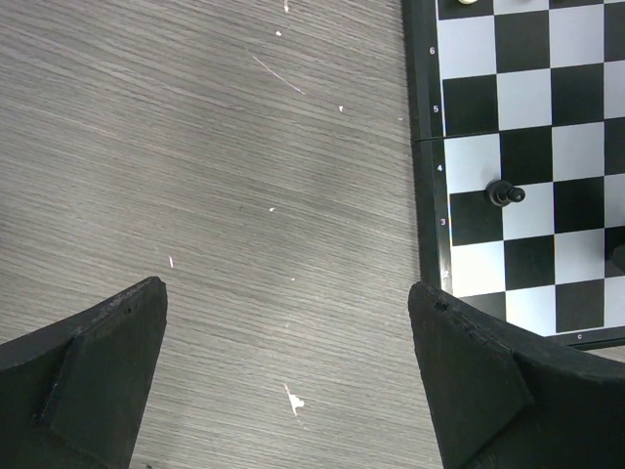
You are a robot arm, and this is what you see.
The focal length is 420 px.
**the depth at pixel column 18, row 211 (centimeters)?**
24.1

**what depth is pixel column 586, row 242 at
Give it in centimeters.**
26.1

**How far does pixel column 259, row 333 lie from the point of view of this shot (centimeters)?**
26.7

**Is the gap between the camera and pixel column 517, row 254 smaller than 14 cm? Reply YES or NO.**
NO

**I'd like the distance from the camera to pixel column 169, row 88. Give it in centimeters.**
24.0

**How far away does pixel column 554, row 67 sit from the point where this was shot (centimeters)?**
24.5

